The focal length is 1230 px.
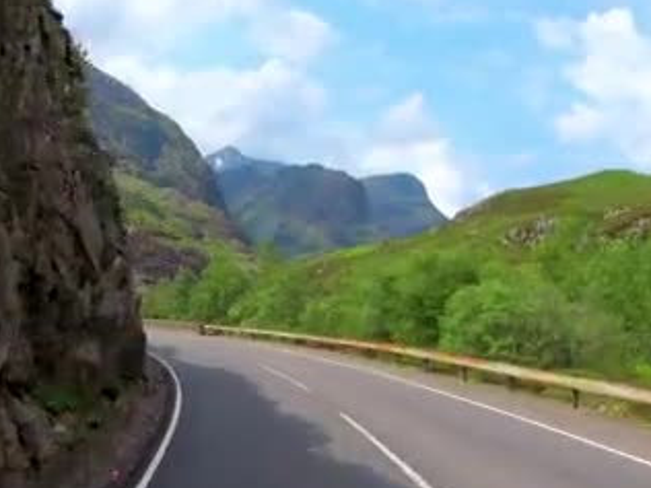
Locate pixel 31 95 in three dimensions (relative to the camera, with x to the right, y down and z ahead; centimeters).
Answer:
(-474, -239, 1992)

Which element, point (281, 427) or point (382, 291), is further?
point (382, 291)

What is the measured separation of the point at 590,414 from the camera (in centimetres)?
2552

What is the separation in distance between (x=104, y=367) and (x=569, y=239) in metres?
45.2

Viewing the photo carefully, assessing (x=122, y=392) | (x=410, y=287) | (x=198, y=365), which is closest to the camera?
(x=122, y=392)

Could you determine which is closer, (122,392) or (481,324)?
(122,392)

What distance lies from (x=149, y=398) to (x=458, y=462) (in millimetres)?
10939

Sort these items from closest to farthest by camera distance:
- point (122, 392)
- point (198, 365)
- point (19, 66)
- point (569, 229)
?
1. point (19, 66)
2. point (122, 392)
3. point (198, 365)
4. point (569, 229)

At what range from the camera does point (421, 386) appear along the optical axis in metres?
33.3

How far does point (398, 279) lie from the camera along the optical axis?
2120 inches

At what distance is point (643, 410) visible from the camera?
26.1 m

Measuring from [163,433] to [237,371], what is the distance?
17.7 m

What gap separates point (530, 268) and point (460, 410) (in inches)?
1210

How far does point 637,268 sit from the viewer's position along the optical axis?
4201 cm

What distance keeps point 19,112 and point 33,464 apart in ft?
21.5

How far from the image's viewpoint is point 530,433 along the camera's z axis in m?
20.8

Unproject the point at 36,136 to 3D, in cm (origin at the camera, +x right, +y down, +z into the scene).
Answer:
(-455, -168, 1939)

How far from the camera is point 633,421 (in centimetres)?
2435

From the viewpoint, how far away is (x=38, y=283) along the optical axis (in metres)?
18.3

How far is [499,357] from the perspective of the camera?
4105 centimetres

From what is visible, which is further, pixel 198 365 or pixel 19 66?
pixel 198 365

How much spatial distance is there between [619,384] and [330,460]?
10193mm

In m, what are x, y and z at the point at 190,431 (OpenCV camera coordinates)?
(-2.26, 3.14, 20.52)
